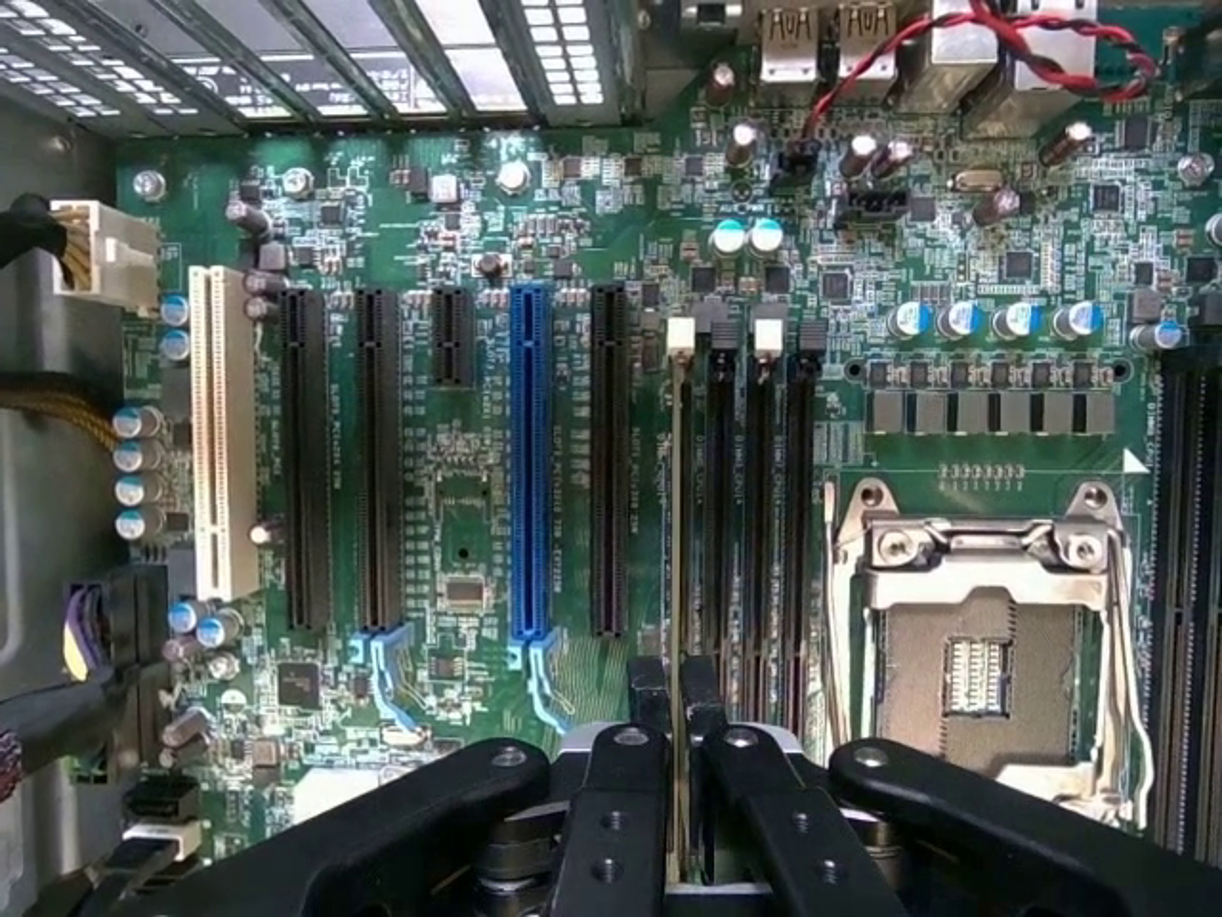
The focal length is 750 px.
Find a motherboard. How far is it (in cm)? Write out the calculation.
Position in the image: (510, 415)
Edge pixels: (120, 465), (1158, 433)
Size in pixels = sqrt((1158 - 120)^2 + (465 - 433)^2) = 1038 px
Actual size: about 26.9 cm
Depth = focal length * actual size / size in pixels = 750 * 26.9 / 1038 = 19.4 cm
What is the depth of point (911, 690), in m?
0.193
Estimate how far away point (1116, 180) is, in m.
0.186
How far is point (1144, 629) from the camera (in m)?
0.191
